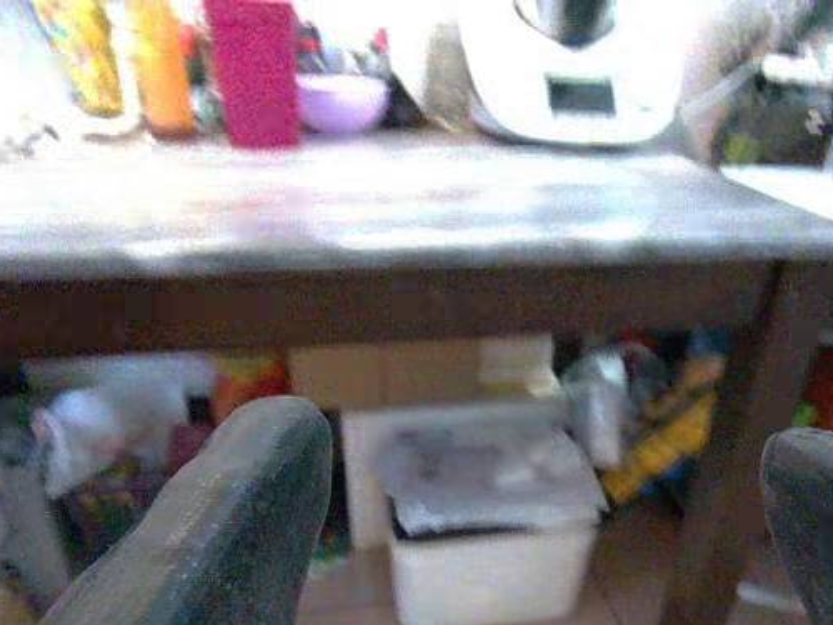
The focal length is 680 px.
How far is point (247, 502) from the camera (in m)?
0.072
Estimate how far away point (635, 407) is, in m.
1.116
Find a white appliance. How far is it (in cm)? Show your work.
Position in the image: (600, 79)
Endpoints: (470, 73), (682, 73)
Span in pixels = 682 − 470 = 212 px
Real span ≈ 27.2 cm
Distance = focal length × real span ÷ span in pixels = 680 × 27.2 ÷ 212 = 87.2 cm
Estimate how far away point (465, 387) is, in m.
1.105
